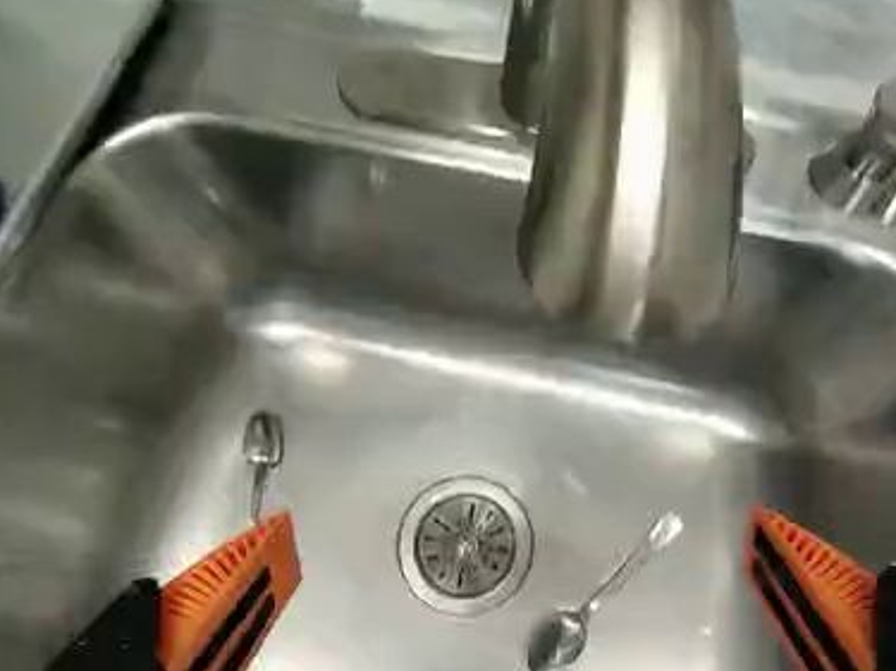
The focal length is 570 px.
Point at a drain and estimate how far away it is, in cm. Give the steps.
Location: (464, 545)
Opposite edges: (416, 497), (513, 594)
Size in pixels = √((513 - 416)² + (594 - 497)²) = 137 px
Real size ≈ 11.5 cm
Distance from the camera = focal length × real size / size in pixels = 570 × 11.5 / 137 = 47.8 cm
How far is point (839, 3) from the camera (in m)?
0.332
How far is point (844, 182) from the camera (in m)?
0.338
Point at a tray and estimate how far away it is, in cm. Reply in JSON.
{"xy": [72, 94], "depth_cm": 35.3}
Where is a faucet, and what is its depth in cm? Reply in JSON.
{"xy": [627, 156], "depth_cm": 11.4}
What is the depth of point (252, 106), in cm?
35.8
